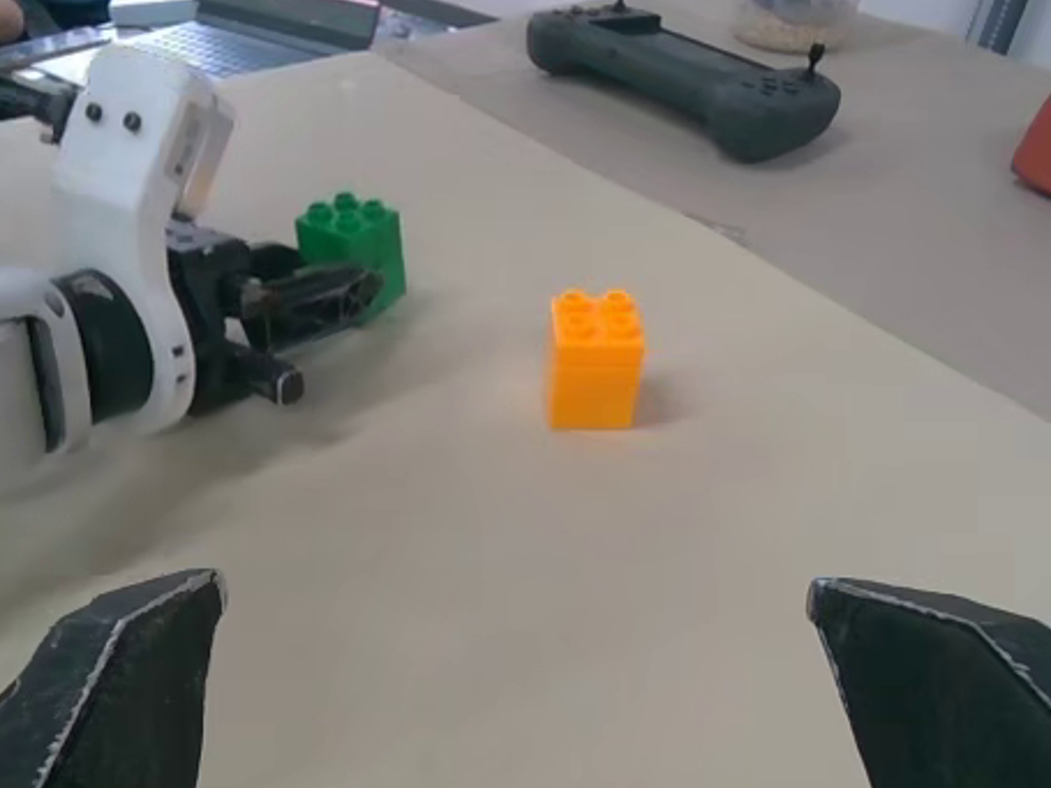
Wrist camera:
Query: With 12 o'clock as straight ahead, which is closer to the direction of the green cube at (x=345, y=229) for a viewer in front of the camera looking back at it: 3 o'clock or 9 o'clock?
Result: 3 o'clock
Query: If the green cube at (x=345, y=229) were moved slightly leftward in the frame, would it get farther from the yellow-orange cube at (x=594, y=329) in the image?
Result: yes
